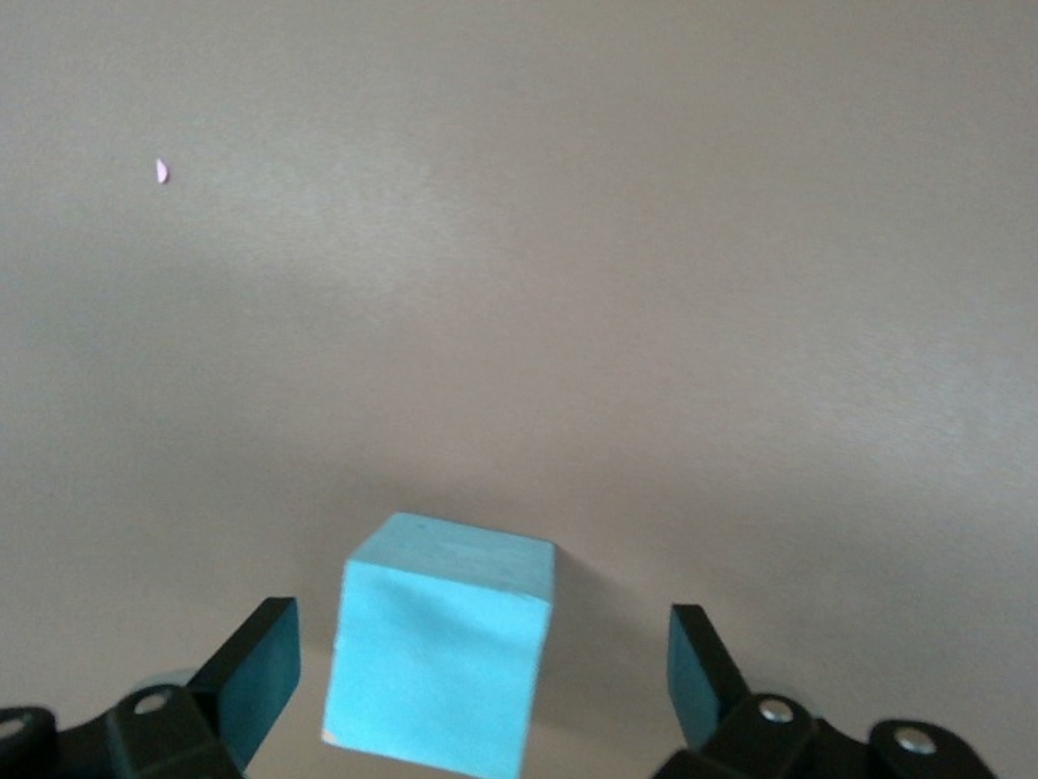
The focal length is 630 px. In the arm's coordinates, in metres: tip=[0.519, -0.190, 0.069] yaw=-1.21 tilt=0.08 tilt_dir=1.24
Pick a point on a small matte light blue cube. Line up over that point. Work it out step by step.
Small matte light blue cube: pixel (445, 609)
Spot straight below the gripper: (491, 610)
Gap right in the picture ≈ -0.013 m
Gap up in the picture ≈ 0.000 m
Picture right, in the arm's axes = (cos(yaw), sin(yaw)) = (cos(-1.21), sin(-1.21)) = (0.353, -0.936)
Picture up, in the arm's axes = (-sin(yaw), cos(yaw)) = (0.936, 0.353)
Move = gap right × picture right + gap up × picture up = -0.013 × (0.353, -0.936) + 0.000 × (0.936, 0.353) = (-0.005, 0.012) m
Target = tip + move = (0.519, -0.190) + (-0.005, 0.012) = (0.514, -0.178) m
Distance to move = √((-0.005)² + 0.012²) = 0.013 m
Already lined up (within 0.02 m)? 0.013 < 0.02, so yes
